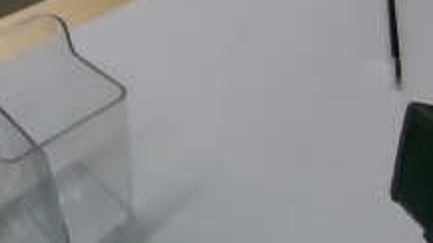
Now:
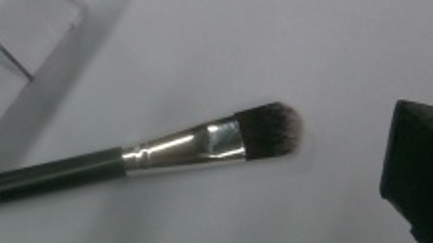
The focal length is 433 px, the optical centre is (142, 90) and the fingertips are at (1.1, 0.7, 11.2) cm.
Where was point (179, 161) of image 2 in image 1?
out of view
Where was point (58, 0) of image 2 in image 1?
[113, 203]
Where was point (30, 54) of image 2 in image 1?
[78, 241]
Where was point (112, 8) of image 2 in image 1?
[155, 220]
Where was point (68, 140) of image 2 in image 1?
out of view
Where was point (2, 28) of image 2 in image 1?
[67, 210]
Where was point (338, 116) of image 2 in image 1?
out of view
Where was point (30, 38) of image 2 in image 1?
[82, 228]
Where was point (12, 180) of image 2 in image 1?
out of view
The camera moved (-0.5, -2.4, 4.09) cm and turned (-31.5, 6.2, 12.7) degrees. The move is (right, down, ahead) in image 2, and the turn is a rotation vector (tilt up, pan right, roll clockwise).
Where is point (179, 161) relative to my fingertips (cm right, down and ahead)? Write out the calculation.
Same point in image 1: out of view, so can't triangulate
Estimated depth ≈ 16.8 cm
Right of the camera = (x − centre x) × depth / focal length = (179 − 142) × 16.8 / 433 = 1.4 cm
Down from the camera = (y − centre y) × depth / focal length = (161 − 90) × 16.8 / 433 = 2.8 cm
Offset = (right, down, depth) − fingertips = (1.4, 2.8, 16.8) − (1.1, 0.7, 11.2) = (0.3, 2.1, 5.6) cm
Would closing now pinch that exact spot? no
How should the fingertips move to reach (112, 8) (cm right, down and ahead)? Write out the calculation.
Same point in image 1: (155, 220)
Lens distortion: small
With the camera's turn undone = (155, 220) rotated by (31.5, -6.2, -12.7) degrees = (109, -23)
Shift in y = -23 − 8 = -31 px
Pixels from centre = -23 − 90 = -113 px
Depth = (focal length × move down − pixels from centre × move ahead) / shift = (433 × (-2.4) − (-113) × 4.09) / (-31) = (-1039.2 − (-462.17)) / (-31) = -577.03 / (-31) = 18.6 cm
Right of the camera = (x − centre x) × depth / focal length = (112 − 142) × 18.6 / 433 = -1.3 cm
Down from the camera = (y − centre y) × depth / focal length = (8 − 90) × 18.6 / 433 = -3.5 cm
Offset = (right, down, depth) − fingertips = (-1.3, -3.5, 18.6) − (1.1, 0.7, 11.2) = (-2.4, -4.2, 7.4) cm
Would closing now pinch that exact spot? no
